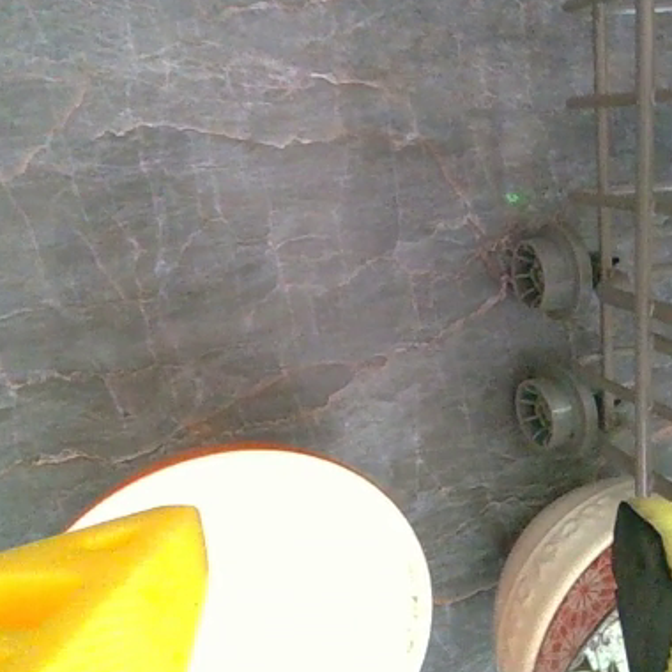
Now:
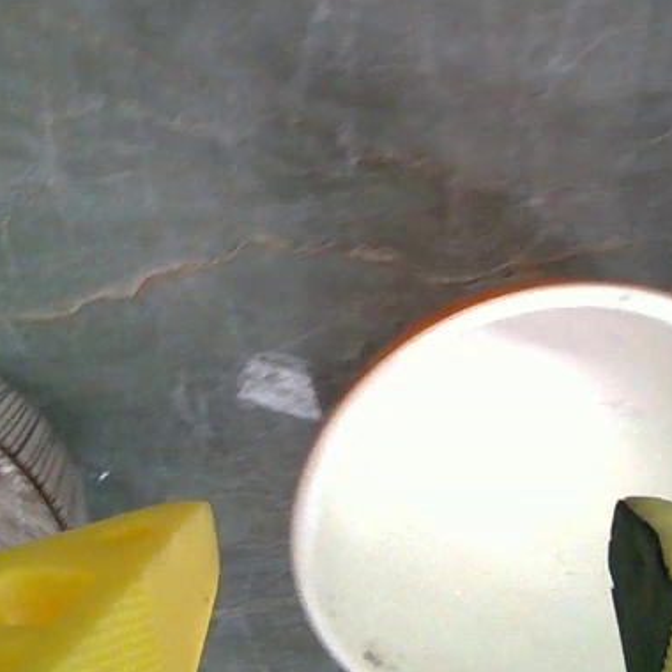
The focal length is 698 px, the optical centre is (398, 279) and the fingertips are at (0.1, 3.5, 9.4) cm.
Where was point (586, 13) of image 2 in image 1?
[171, 223]
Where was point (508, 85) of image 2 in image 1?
[126, 295]
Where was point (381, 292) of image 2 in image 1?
[77, 485]
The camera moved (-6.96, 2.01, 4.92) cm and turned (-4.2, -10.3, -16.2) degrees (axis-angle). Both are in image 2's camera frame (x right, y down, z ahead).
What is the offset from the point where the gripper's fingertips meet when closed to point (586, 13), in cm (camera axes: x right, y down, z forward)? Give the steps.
In image 1: (171, 223)
Lens distortion: small
Without the rotation = (171, 223) rotated by (4.2, 10.3, 16.2) degrees = (331, 132)
Disparity in x = 331 - 586 = -255 px
Pixels from centre = 331 - 398 = -67 px
Depth = (focal length · move right - pixels from centre · move ahead) / disparity = (698 · (-6.96) - (-67) · 4.92) / (-255) = (-4858.08 - (-329.64)) / (-255) = -4528.44 / (-255) = 17.8 cm
Right of the camera = (x - centre x) · depth / focal length = (586 - 398) · 17.8 / 698 = 4.8 cm
Down from the camera = (y - centre y) · depth / focal length = (13 - 279) · 17.8 / 698 = -6.8 cm
Offset = (right, down, depth) - fingertips = (4.8, -6.8, 17.8) - (0.1, 3.5, 9.4) = (4.7, -10.3, 8.4) cm
Between the fingers? no
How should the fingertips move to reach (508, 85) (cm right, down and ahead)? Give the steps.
In image 1: (126, 295)
Lens distortion: small
Without the rotation = (126, 295) rotated by (4.2, 10.3, 16.2) degrees = (273, 189)
Disparity in x = 273 - 508 = -235 px
Pixels from centre = 273 - 398 = -125 px
Depth = (focal length · move right - pixels from centre · move ahead) / disparity = (698 · (-6.96) - (-125) · 4.92) / (-235) = (-4858.08 - (-615)) / (-235) = -4243.08 / (-235) = 18.1 cm
Right of the camera = (x - centre x) · depth / focal length = (508 - 398) · 18.1 / 698 = 2.9 cm
Down from the camera = (y - centre y) · depth / focal length = (85 - 279) · 18.1 / 698 = -5.0 cm
Offset = (right, down, depth) - fingertips = (2.9, -5.0, 18.1) - (0.1, 3.5, 9.4) = (2.8, -8.5, 8.7) cm
Between the fingers? no
